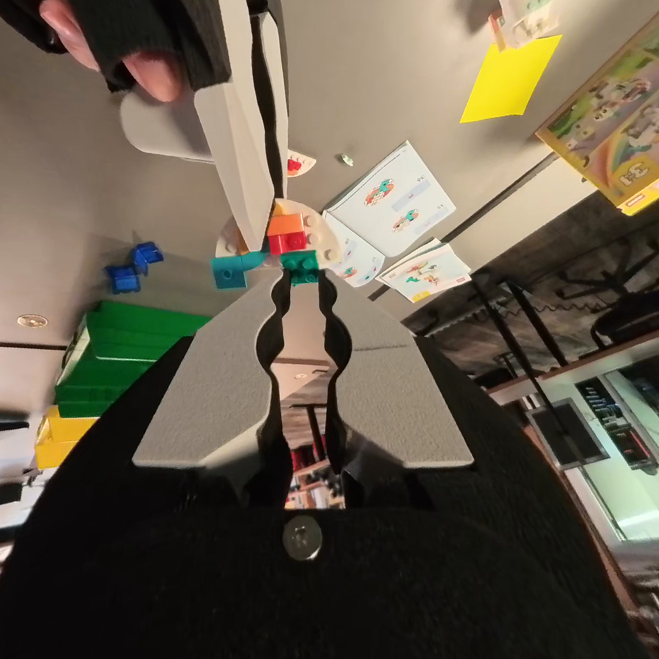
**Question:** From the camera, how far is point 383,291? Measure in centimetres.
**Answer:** 68.2cm.

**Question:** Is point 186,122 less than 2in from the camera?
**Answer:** No.

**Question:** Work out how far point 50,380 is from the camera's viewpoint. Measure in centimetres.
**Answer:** 61.8cm.

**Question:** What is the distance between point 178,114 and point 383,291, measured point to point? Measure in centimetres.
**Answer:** 58.4cm.

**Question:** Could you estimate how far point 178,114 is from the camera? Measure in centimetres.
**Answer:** 12.2cm.

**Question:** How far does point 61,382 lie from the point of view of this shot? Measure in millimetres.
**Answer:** 536mm.

